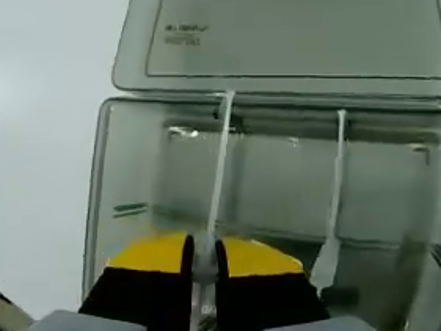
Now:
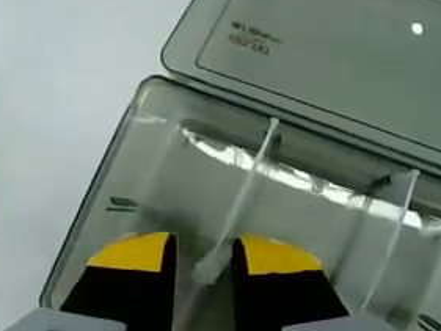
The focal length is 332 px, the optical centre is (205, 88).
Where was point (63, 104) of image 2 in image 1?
[71, 139]
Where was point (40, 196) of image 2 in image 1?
[76, 222]
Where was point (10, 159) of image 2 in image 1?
[46, 199]
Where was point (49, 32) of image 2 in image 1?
[43, 83]
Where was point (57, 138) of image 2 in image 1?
[75, 170]
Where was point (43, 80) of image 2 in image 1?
[51, 125]
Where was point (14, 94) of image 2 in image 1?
[34, 145]
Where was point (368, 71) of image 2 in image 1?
[294, 25]
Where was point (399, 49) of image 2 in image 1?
out of view
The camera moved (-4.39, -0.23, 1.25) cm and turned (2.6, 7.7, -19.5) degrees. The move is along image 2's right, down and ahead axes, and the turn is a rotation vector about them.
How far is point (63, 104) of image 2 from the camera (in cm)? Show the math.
Match in image 1: (71, 139)
Lens distortion: too large to triangulate
Depth by eye ≈ 19.3 cm
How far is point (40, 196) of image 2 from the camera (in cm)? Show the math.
Match in image 1: (76, 222)
Lens distortion: too large to triangulate
Depth by eye ≈ 17.4 cm
